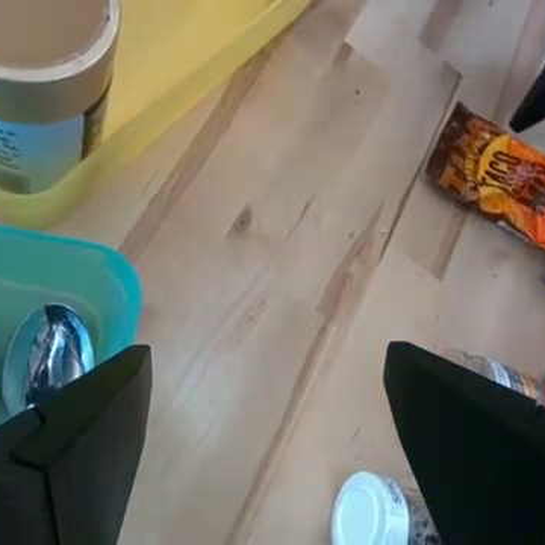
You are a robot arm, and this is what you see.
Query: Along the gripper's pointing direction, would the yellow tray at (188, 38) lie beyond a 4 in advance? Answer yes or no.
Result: yes
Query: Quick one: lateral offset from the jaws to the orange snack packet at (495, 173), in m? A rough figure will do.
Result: 0.17 m right
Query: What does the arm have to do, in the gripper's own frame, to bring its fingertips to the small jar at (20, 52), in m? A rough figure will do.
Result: 0.07 m left, 0.07 m up and 0.06 m forward
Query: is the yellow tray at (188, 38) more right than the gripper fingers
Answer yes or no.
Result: no
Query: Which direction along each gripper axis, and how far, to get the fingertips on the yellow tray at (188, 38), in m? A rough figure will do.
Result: 0.03 m left, 0.09 m up and 0.22 m forward
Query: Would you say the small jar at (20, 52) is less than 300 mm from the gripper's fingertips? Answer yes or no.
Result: yes
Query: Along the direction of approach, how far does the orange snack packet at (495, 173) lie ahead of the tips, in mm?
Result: around 230 mm
